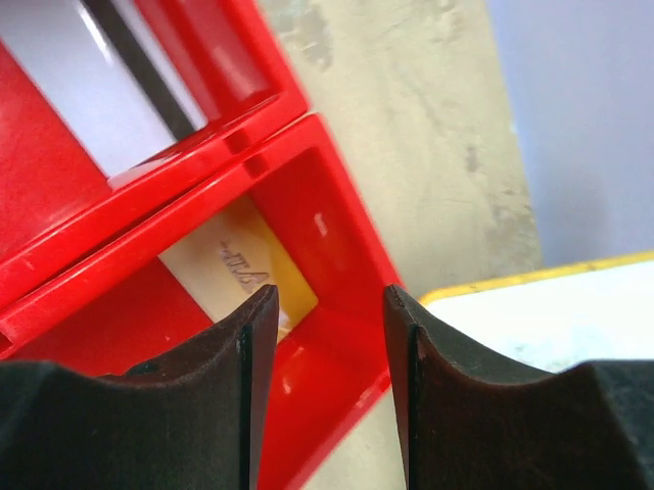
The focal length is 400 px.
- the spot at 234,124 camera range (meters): 0.140
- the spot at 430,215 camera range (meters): 0.305
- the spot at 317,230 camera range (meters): 0.188
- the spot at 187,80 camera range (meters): 0.190
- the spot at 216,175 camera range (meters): 0.130
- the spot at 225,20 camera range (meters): 0.144
